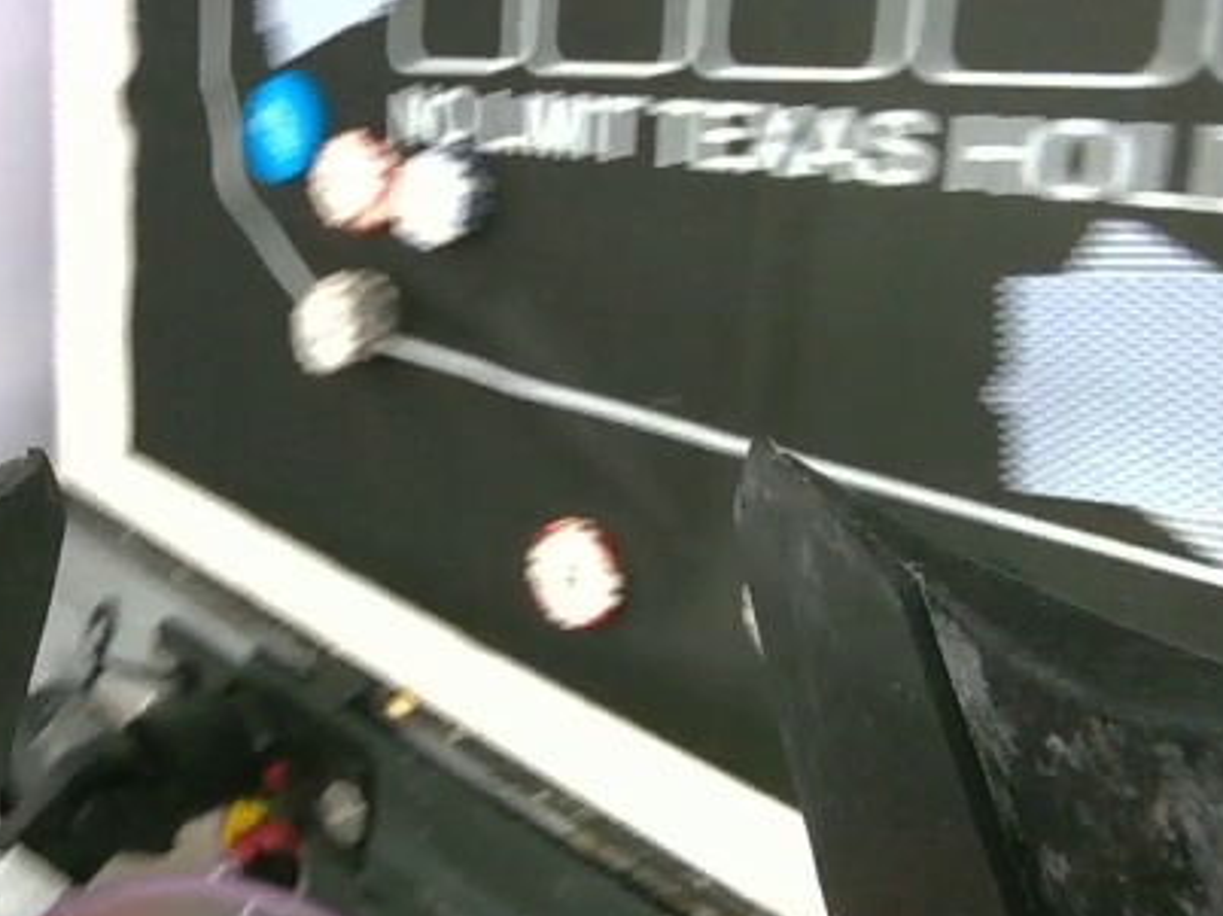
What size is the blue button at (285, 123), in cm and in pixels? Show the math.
True size ~ 5.3 cm
Edges: (285, 71), (285, 181)
Size in the image = 181 - 71 = 110 px
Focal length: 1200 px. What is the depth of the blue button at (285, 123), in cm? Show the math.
Depth = focal length * true size / size in the image = 1200 * 5.3 / 110 = 57.8 cm
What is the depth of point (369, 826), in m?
0.589
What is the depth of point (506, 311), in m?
0.491
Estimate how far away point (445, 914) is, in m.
0.553
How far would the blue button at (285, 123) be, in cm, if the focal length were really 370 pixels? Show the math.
Depth = focal length * true size / size in the image = 370 * 5.3 / 110 = 17.8 cm
